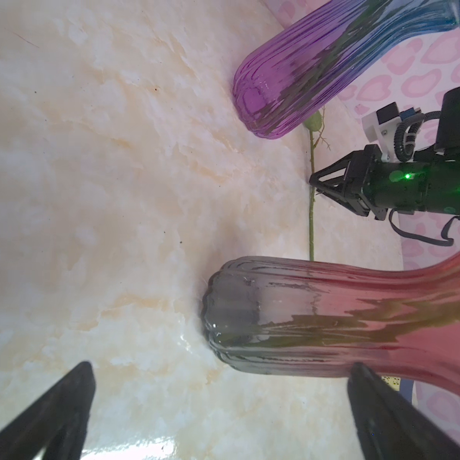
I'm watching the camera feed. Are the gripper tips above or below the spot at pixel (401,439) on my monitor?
Above
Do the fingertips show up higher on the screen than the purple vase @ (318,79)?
No
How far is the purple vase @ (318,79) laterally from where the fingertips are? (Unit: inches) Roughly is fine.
Right by 5 in
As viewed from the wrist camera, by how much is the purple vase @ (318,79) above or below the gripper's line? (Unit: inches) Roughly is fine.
Up by 4 in
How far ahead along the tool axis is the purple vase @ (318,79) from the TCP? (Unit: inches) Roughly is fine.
10 in
